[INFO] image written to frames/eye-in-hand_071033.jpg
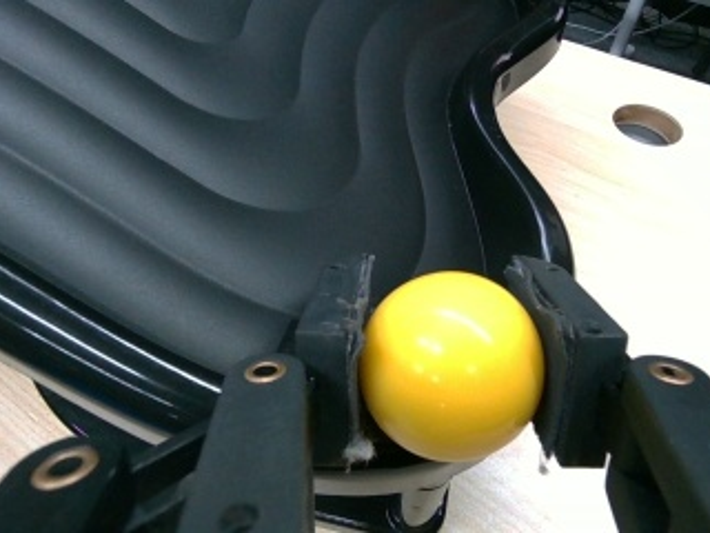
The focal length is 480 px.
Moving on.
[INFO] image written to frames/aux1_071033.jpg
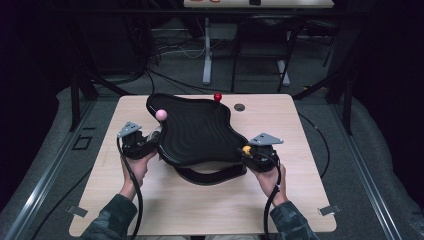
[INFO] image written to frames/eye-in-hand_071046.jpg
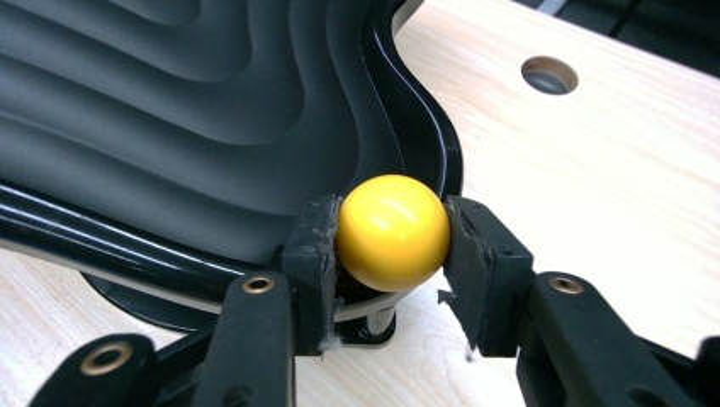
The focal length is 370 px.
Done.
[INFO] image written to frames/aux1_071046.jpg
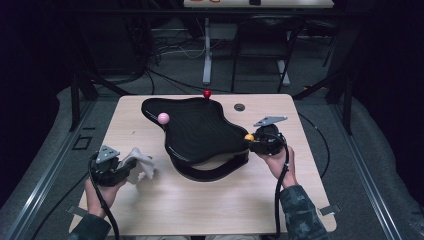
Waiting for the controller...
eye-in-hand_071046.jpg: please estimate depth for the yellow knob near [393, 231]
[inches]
3.6 inches
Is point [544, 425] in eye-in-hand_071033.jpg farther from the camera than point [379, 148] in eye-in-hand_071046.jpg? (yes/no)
No
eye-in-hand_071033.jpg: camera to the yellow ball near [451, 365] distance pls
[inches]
3.0 inches
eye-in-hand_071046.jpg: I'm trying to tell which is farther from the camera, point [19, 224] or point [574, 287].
Point [19, 224]
